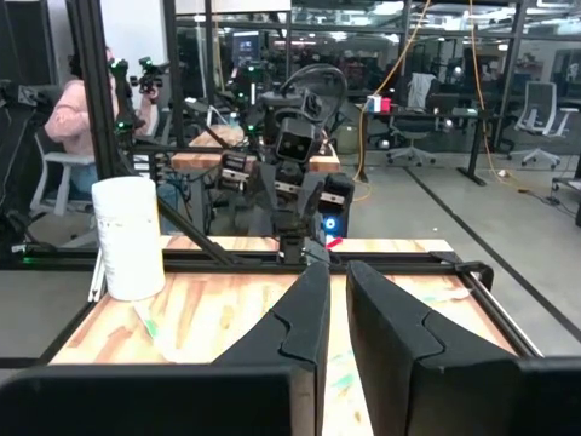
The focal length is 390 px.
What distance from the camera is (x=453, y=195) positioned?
3.75 m

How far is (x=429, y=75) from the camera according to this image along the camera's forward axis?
407.4 cm

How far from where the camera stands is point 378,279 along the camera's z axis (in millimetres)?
93

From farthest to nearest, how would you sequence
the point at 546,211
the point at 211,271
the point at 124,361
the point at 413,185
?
the point at 413,185
the point at 546,211
the point at 211,271
the point at 124,361

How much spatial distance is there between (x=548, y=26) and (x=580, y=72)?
23.85 inches

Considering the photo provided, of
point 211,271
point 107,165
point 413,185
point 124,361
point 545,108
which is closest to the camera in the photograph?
point 124,361

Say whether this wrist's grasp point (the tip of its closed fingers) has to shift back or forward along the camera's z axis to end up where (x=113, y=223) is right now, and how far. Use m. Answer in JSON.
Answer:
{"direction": "forward", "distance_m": 0.577}

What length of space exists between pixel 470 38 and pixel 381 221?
2.48 metres

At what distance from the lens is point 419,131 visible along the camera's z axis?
433.8cm

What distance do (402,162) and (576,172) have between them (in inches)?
70.55

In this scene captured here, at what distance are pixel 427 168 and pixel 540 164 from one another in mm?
1348

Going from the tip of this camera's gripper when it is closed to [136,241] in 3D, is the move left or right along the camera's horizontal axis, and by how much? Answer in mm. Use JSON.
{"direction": "left", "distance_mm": 287}

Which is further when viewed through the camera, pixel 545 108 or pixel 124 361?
pixel 545 108

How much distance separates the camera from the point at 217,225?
8.902 ft

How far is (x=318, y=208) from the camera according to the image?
1.851 ft

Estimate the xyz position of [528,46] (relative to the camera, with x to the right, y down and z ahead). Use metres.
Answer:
(2.681, -1.929, 4.303)

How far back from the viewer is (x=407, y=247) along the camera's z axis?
94.5cm

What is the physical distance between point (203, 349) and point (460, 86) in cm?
448.9

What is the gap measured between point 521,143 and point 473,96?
1.06m

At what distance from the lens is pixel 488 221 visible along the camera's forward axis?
10.370 ft

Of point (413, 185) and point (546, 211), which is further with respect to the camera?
point (413, 185)

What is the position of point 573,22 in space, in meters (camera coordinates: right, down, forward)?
(2.991, -2.066, 4.013)

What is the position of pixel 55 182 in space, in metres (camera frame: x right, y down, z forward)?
(-1.385, -0.210, 2.359)

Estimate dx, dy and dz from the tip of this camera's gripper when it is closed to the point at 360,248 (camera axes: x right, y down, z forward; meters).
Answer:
(0.151, 0.055, 0.820)

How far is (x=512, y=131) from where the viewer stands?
184.30 inches

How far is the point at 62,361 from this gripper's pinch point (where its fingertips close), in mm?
633
